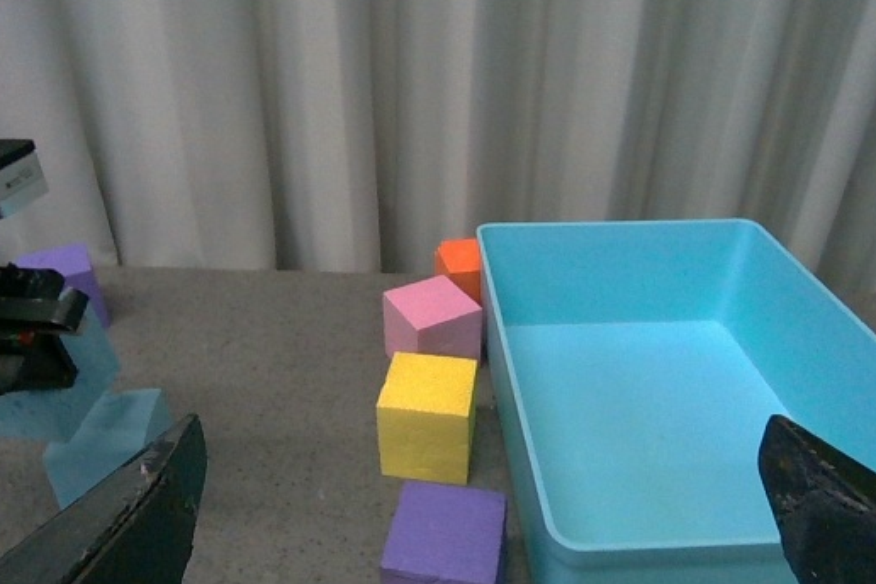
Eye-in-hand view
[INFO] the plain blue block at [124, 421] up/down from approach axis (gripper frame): down by 22 centimeters
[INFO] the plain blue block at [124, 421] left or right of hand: left
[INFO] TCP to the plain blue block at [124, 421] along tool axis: 24 centimeters
